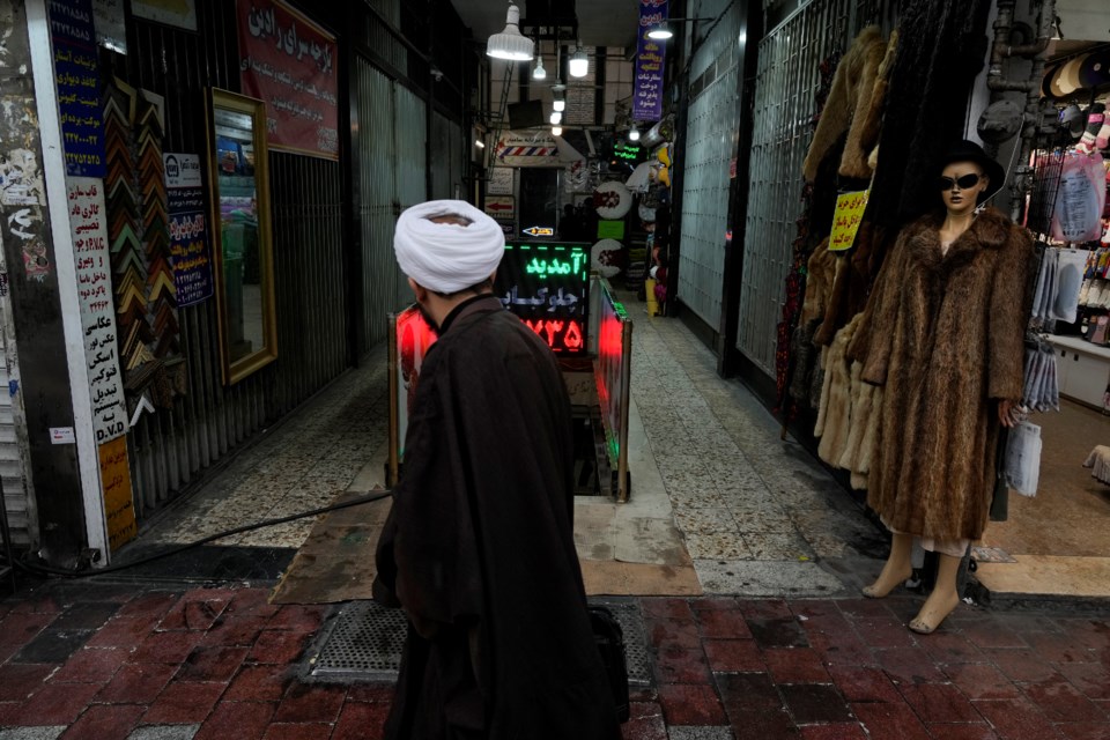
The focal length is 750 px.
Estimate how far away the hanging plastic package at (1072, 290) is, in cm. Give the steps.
Opposite edges: (1075, 249), (1060, 321)
Real span ≈ 35.6 cm
Span in pixels = √((1075 - 1060)² + (321 - 249)²) = 74 px
Depth = focal length · real span / span in pixels = 750 · 35.6 / 74 = 360.8 cm
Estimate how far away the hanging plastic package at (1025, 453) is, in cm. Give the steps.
Opposite edges: (1027, 419), (1019, 495)
Real span ≈ 37.7 cm
Span in pixels = √((1027 - 1019)² + (495 - 419)²) = 76 px
Depth = focal length · real span / span in pixels = 750 · 37.7 / 76 = 372.0 cm
